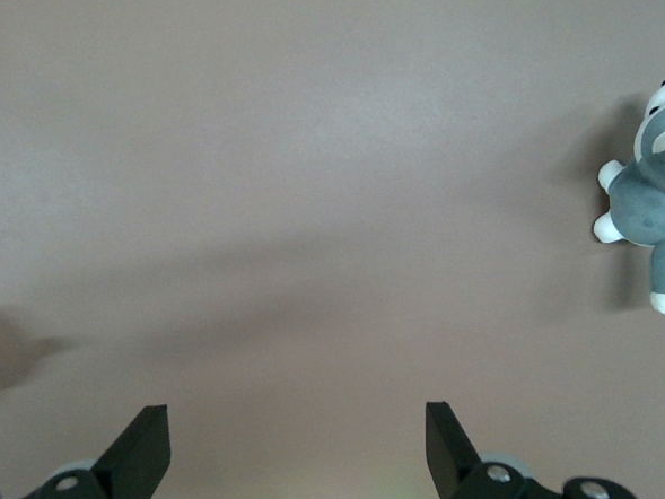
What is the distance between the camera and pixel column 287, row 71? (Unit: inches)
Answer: Roughly 22.5 in
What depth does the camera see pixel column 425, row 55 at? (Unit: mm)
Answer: Roughly 570 mm
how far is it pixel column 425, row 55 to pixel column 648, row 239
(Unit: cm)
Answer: Roughly 36.2 cm
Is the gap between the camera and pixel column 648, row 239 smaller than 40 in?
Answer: Yes
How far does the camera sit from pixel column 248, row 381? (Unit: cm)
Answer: Roughly 64.3 cm
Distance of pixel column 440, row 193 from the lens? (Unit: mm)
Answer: Roughly 601 mm
